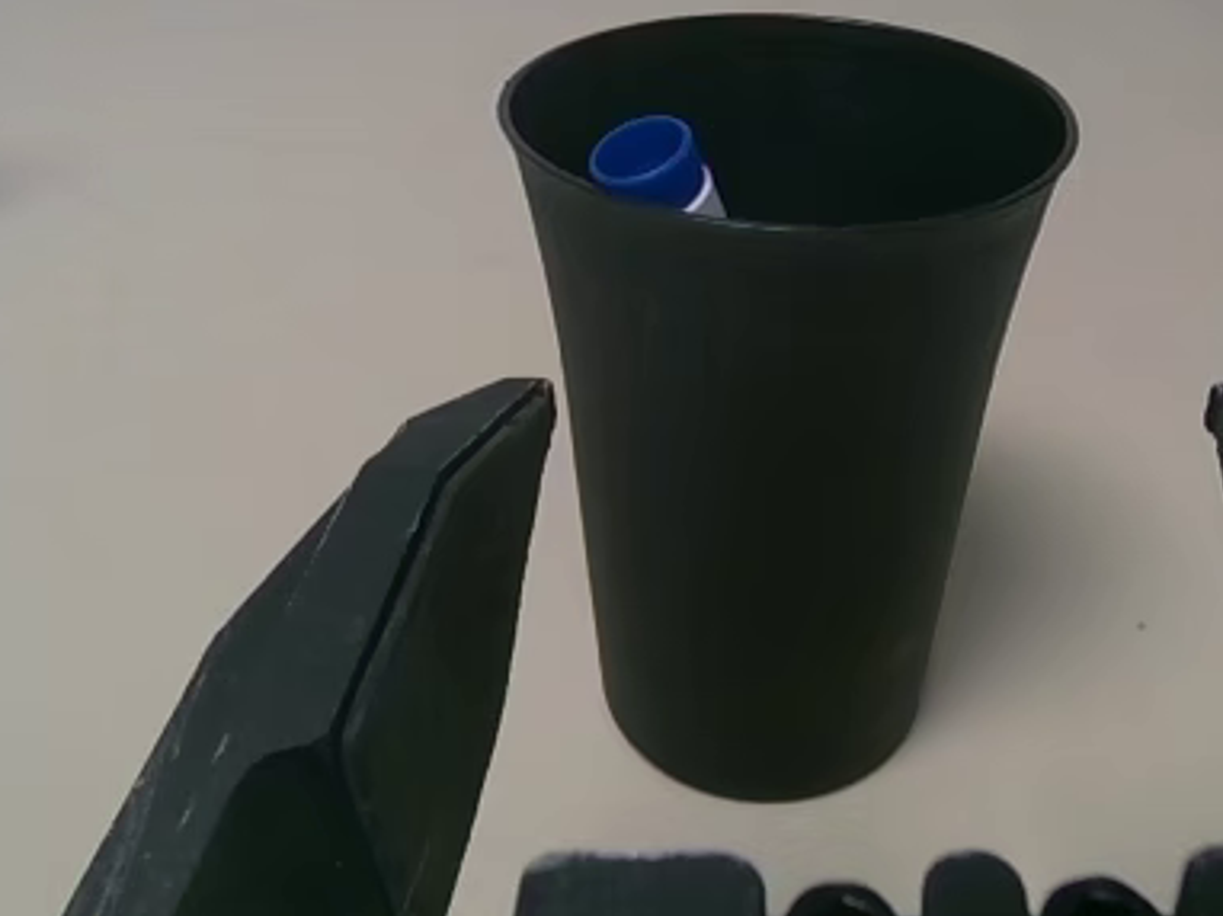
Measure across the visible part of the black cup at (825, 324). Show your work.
True span ≈ 13.1 cm
Endpoints: (769, 17), (901, 742)
Apparent span = sqrt((901 - 769)^2 + (742 - 17)^2) = 737 px
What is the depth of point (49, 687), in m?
0.234
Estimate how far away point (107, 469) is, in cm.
29.0
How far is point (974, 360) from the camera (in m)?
0.184
